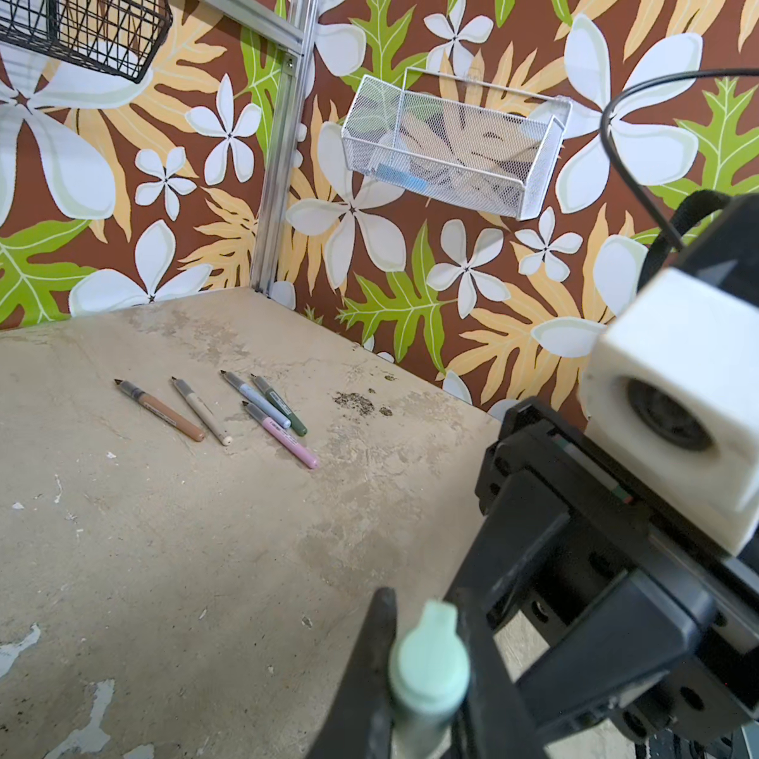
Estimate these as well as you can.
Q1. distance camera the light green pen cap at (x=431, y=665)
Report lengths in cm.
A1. approximately 6.9 centimeters

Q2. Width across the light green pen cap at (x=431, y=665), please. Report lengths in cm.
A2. approximately 1.3 centimeters

